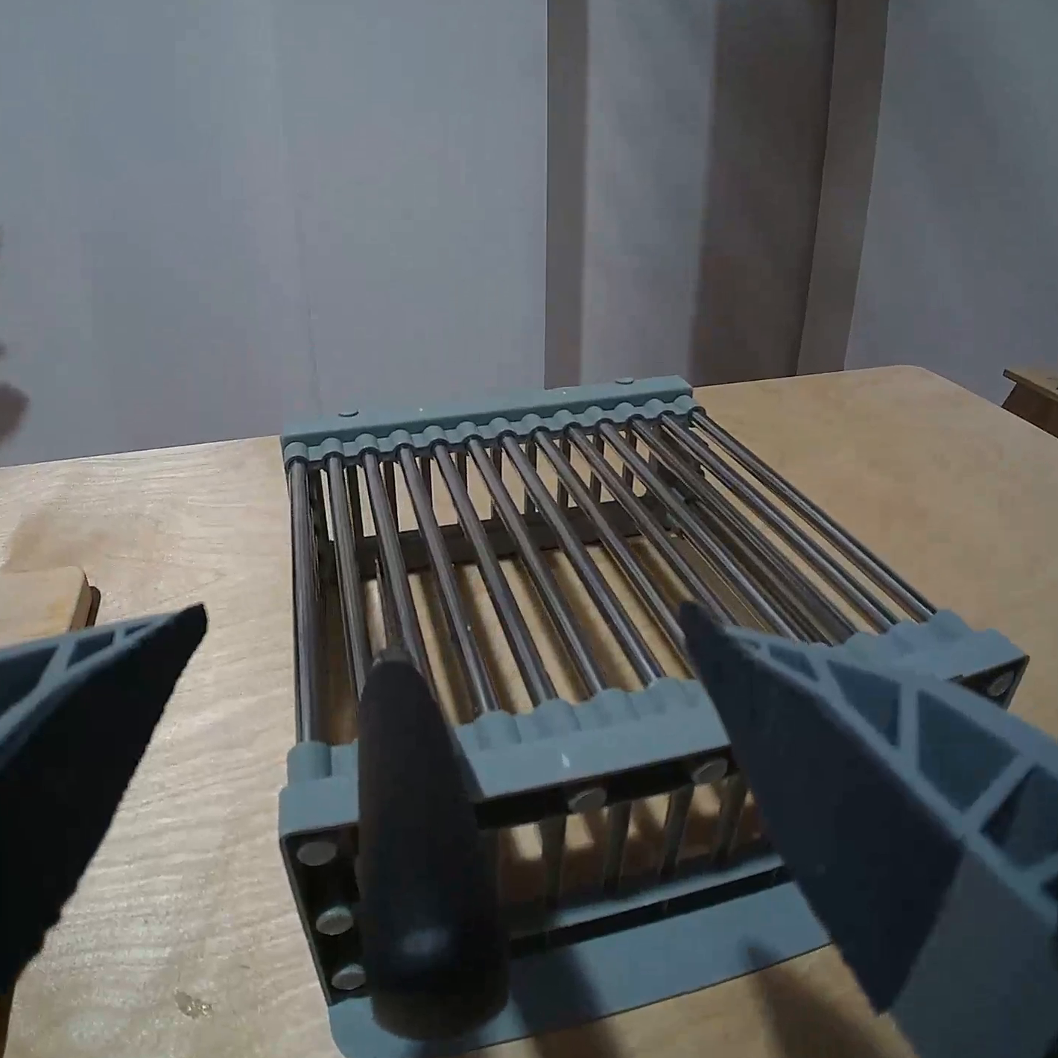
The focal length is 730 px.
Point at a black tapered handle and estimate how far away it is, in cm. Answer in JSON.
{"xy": [419, 839], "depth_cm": 10.8}
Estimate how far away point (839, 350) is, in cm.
177.4
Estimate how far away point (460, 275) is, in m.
1.483
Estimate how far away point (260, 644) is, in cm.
34.4
